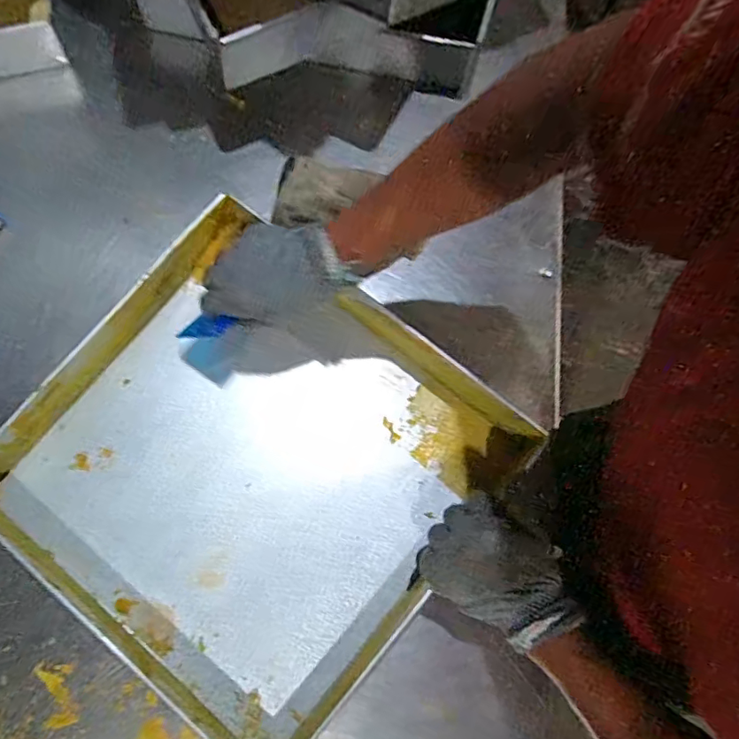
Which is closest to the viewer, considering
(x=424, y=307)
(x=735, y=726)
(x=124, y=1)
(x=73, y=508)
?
(x=735, y=726)

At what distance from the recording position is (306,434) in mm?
600

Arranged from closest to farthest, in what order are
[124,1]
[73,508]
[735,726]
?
[735,726], [73,508], [124,1]

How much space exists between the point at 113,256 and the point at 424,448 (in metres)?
0.470

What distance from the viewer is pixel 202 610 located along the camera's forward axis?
20.22 inches

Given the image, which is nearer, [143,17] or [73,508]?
[73,508]

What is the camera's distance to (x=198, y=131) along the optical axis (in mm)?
734

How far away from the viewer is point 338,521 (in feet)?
1.869

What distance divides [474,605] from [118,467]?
414 mm

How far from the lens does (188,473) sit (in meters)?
0.559

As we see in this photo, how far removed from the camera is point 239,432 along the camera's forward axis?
0.584 meters

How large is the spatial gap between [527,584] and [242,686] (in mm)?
310

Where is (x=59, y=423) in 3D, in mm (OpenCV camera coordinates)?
(-372, 64, 563)

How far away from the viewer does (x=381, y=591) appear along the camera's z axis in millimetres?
550

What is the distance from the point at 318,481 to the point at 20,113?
731mm

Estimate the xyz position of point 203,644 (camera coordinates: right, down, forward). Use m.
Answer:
(-0.181, 0.302, 0.501)

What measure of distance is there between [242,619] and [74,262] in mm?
521

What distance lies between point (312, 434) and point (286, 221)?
266 mm

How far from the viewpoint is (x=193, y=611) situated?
1.678ft

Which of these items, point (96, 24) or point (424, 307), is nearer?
point (424, 307)

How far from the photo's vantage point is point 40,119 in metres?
0.807

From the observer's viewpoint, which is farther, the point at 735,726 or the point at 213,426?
the point at 213,426

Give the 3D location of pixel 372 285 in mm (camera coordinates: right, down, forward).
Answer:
(-6, -94, 669)
